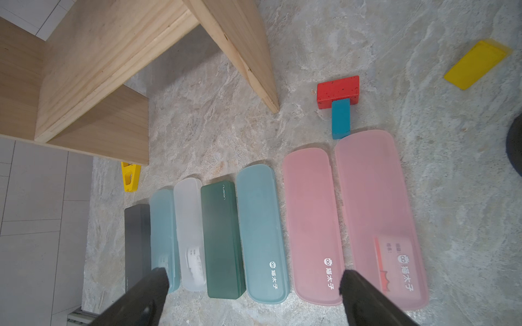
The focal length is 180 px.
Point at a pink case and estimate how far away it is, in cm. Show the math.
Position in the image: (312, 220)
Edges: (288, 230), (338, 224)
Apparent span = √((338 − 288)² + (230 − 224)²) = 50 px
Real span ≈ 8.0 cm
Depth = focal length × real span ÷ apparent span = 180 × 8.0 ÷ 50 = 28.8 cm
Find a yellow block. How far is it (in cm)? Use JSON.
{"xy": [466, 69], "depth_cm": 22.6}
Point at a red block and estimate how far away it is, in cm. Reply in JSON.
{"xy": [341, 88], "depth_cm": 27.6}
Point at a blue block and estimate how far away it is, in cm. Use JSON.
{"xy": [341, 104], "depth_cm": 27.7}
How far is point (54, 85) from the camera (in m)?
0.313
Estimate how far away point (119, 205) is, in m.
0.559
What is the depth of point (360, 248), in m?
0.258
